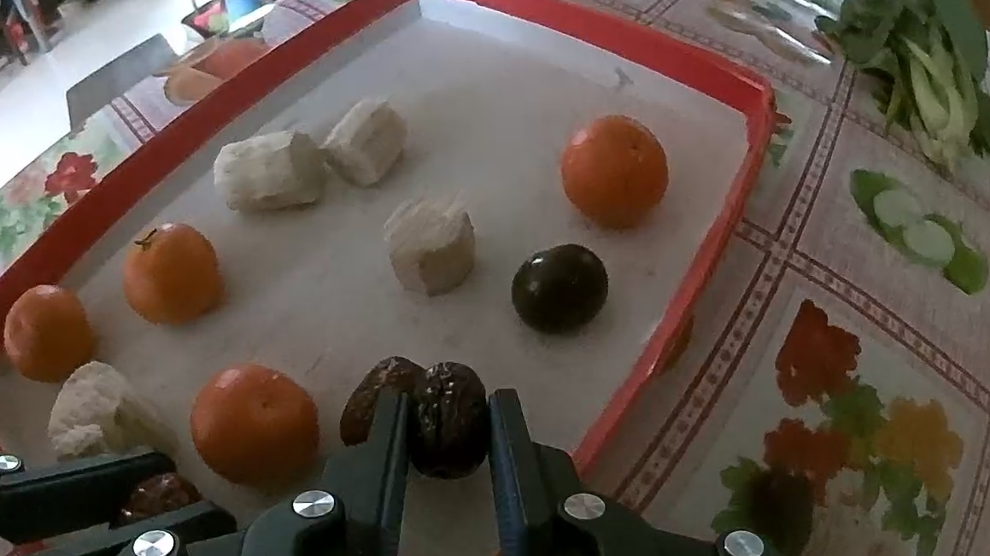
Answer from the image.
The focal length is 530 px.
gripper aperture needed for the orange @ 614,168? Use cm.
Something like 3.4 centimetres.
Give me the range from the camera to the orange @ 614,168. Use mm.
The depth is 154 millimetres.
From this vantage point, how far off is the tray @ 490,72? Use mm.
About 231 millimetres from the camera.
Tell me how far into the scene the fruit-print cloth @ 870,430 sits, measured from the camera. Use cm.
Roughly 11.9 centimetres from the viewpoint.
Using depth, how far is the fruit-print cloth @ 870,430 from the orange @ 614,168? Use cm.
It's about 12.1 centimetres.
